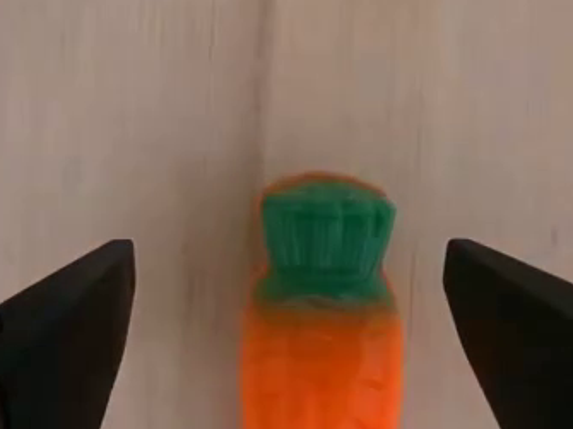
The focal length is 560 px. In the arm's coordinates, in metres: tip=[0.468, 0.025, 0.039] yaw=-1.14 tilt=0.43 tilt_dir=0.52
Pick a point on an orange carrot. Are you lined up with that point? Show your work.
Orange carrot: pixel (322, 351)
Where the gripper would land: (294, 253)
Gap right in the picture ≈ 0.006 m
Gap up in the picture ≈ -0.020 m
Picture right, in the arm's axes = (cos(yaw), sin(yaw)) = (cos(-1.14), sin(-1.14)) = (0.418, -0.909)
Picture up, in the arm's axes = (-sin(yaw), cos(yaw)) = (0.909, 0.418)
Move = gap right · picture right + gap up · picture up = 0.006 · (0.418, -0.909) + (-0.020) · (0.909, 0.418) = (-0.016, -0.014) m
Target = tip + move = (0.468, 0.025) + (-0.016, -0.014) = (0.452, 0.011) m
Distance to move = √((-0.016)² + (-0.014)²) = 0.021 m
Lined up (within 0.02 m)? 0.021 ≥ 0.02, so no
